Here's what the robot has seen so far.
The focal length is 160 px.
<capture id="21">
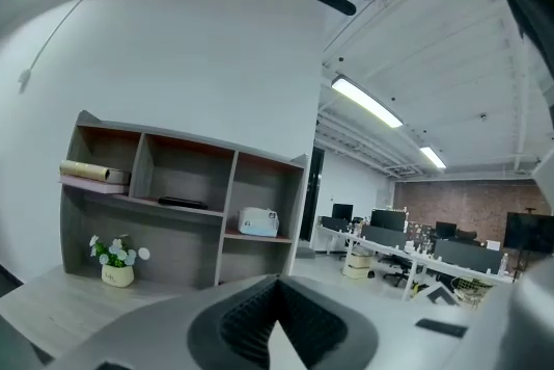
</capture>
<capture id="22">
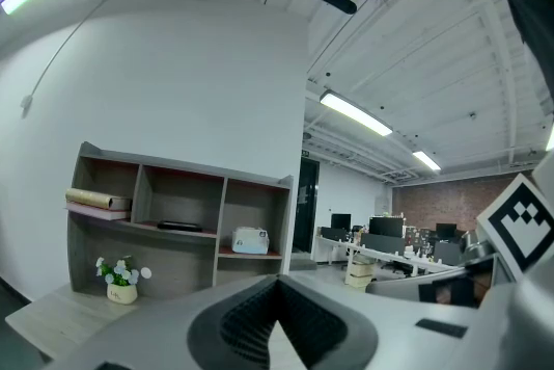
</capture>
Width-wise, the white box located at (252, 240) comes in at 0.097 meters.
